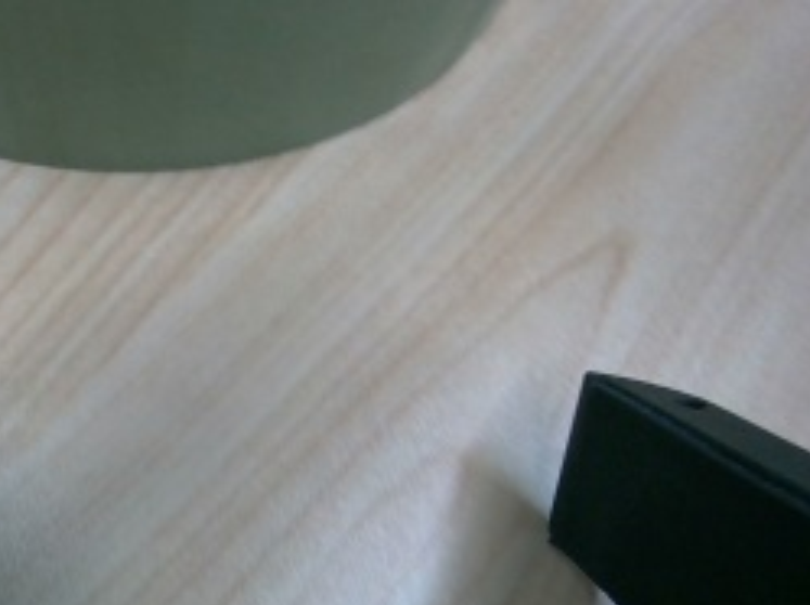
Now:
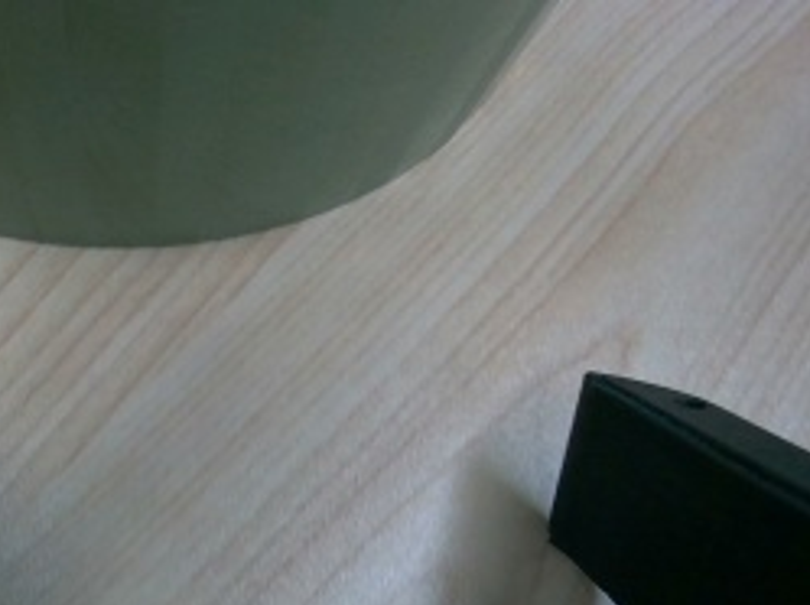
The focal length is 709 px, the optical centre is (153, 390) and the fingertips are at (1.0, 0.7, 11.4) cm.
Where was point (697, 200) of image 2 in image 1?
[684, 119]
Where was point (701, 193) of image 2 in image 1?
[687, 114]
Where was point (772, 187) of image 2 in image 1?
[754, 107]
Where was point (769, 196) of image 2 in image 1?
[751, 115]
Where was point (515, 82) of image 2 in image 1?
[510, 17]
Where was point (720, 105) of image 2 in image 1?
[704, 35]
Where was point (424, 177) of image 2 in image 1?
[428, 103]
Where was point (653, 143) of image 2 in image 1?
[642, 69]
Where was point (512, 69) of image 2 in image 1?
[507, 6]
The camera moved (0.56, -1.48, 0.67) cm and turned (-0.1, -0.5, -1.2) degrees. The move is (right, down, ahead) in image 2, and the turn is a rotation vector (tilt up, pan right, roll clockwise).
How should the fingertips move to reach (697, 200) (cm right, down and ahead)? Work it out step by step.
In image 1: (684, 119)
Lens distortion: small
Without the rotation = (684, 119) rotated by (0.1, 0.5, 1.2) degrees = (700, 127)
Parallax in y = 127 - 200 = -73 px
Pixels from centre = 127 - 390 = -263 px
Depth = (focal length × move down - pixels from centre × move ahead) / parallax = (709 × (-1.48) - (-263) × 0.67) / (-73) = (-1049.32 - (-176.21)) / (-73) = -873.11 / (-73) = 12.0 cm
Right of the camera = (x - centre x) × depth / focal length = (697 - 153) × 12.0 / 709 = 9.2 cm
Down from the camera = (y - centre y) × depth / focal length = (200 - 390) × 12.0 / 709 = -3.2 cm
Offset = (right, down, depth) - fingertips = (9.2, -3.2, 12.0) - (1.0, 0.7, 11.4) = (8.2, -3.9, 0.6) cm
Between the fingers? no
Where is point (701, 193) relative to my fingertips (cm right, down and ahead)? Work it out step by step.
In image 1: (687, 114)
Lens distortion: small
Without the rotation = (687, 114) rotated by (0.1, 0.5, 1.2) degrees = (703, 122)
Parallax in y = 122 - 193 = -71 px
Pixels from centre = 122 - 390 = -268 px
Depth = (focal length × move down - pixels from centre × move ahead) / parallax = (709 × (-1.48) - (-268) × 0.67) / (-71) = (-1049.32 - (-179.56)) / (-71) = -869.76 / (-71) = 12.3 cm
Right of the camera = (x - centre x) × depth / focal length = (701 - 153) × 12.3 / 709 = 9.5 cm
Down from the camera = (y - centre y) × depth / focal length = (193 - 390) × 12.3 / 709 = -3.4 cm
Offset = (right, down, depth) - fingertips = (9.5, -3.4, 12.3) - (1.0, 0.7, 11.4) = (8.5, -4.1, 0.9) cm
Between the fingers? no
